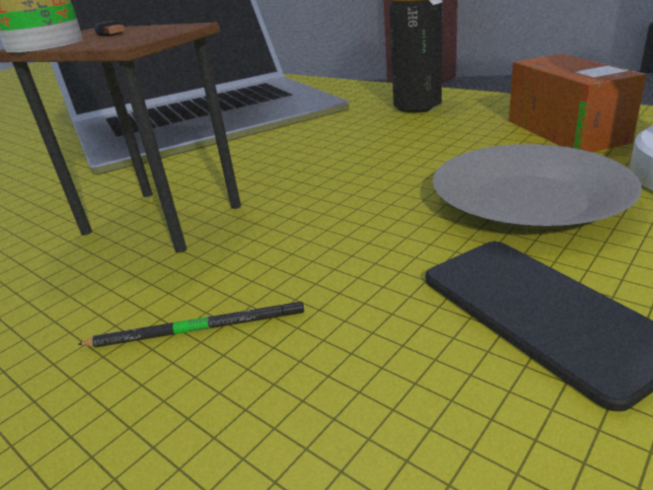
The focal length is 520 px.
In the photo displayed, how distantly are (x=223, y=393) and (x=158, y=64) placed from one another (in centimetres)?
70.4

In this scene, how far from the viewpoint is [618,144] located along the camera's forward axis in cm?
52.4

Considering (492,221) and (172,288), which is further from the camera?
(492,221)

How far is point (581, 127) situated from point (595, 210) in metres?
0.142

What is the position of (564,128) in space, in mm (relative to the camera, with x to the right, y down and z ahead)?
(246, -120, 529)

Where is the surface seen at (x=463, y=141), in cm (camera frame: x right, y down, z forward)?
(15.5, -11.7, 58.4)

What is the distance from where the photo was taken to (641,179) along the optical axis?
0.441 m

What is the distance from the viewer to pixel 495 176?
48.3cm

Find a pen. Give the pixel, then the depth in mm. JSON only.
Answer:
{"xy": [194, 324], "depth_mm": 337}

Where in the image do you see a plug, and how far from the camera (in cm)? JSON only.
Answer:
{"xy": [108, 28], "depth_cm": 39.7}

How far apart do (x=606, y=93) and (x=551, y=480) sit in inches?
15.83

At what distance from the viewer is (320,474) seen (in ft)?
0.786

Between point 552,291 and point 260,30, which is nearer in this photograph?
point 552,291

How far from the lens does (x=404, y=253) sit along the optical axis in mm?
395

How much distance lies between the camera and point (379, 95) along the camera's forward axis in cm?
78.8

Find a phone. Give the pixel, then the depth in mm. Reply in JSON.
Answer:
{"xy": [564, 324], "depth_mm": 296}

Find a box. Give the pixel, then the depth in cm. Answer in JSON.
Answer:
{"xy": [576, 101], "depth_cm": 50.3}

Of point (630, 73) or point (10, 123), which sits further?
point (10, 123)

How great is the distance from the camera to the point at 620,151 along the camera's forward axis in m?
0.515

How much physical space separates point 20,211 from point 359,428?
1.505 ft

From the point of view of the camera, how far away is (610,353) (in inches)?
10.75
